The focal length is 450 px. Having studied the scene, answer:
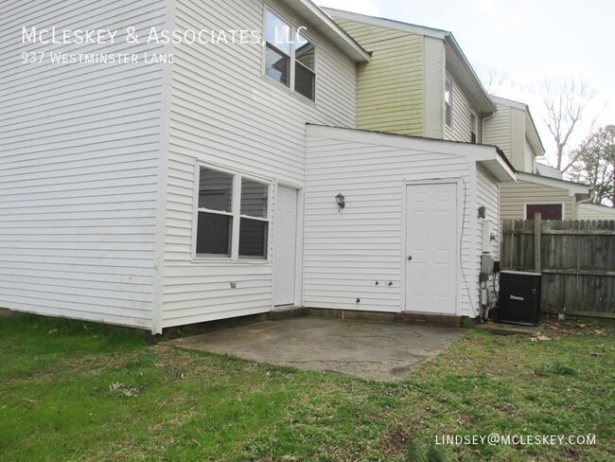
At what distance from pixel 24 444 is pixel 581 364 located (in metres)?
5.25

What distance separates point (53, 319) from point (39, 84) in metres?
3.78

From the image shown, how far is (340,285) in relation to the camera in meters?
8.41

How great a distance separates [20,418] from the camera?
10.8 ft

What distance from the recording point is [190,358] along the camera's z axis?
495 cm

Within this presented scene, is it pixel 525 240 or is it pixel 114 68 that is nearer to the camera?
pixel 114 68

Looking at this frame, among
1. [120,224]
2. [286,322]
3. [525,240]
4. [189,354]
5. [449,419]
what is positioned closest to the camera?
[449,419]

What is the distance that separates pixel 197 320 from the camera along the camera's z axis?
6.19 metres

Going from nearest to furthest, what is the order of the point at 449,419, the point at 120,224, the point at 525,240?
1. the point at 449,419
2. the point at 120,224
3. the point at 525,240

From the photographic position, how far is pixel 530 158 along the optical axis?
746 inches

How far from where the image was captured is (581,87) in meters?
31.9

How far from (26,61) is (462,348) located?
8141 millimetres

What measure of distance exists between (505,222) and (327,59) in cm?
517

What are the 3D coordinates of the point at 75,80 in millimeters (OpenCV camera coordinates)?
(-3506, -2264, 6832)

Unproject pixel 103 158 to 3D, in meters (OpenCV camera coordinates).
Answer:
(-2.87, -1.02, 6.36)

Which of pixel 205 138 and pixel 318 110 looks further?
pixel 318 110

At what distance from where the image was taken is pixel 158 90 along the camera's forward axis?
5.86m

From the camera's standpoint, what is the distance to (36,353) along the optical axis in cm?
517

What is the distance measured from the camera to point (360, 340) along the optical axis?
6.09 meters

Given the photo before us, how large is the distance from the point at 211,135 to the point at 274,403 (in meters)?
4.23

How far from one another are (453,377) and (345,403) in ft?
4.44

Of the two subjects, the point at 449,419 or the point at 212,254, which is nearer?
the point at 449,419

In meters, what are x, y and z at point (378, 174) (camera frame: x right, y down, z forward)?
(1.29, -1.02, 8.20)
